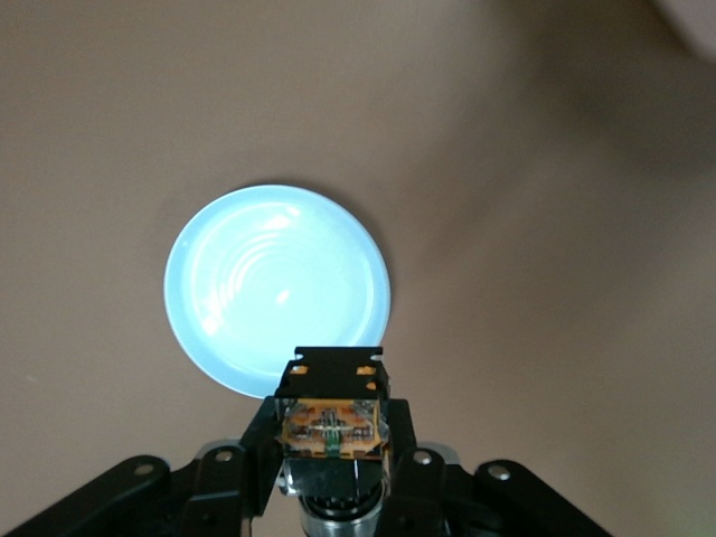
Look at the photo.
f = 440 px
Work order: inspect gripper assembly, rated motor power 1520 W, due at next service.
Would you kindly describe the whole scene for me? A shiny, round, light blue plate lies on a plain brownish surface. The black parts of a gripper reach in from the bottom edge, with a see-through orange component in the middle. A soft shadow falls across the upper right, where part of a pale object shows in the corner.
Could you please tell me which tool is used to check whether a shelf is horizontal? A spirit level.
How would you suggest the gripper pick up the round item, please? Grip it gently by its rim.
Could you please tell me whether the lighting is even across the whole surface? No, the right side is shadowed.
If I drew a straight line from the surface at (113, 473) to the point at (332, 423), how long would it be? 5.9 cm
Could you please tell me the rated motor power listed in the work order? The rated motor power listed is 1520 W.
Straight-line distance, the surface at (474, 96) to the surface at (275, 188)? 17.2 cm
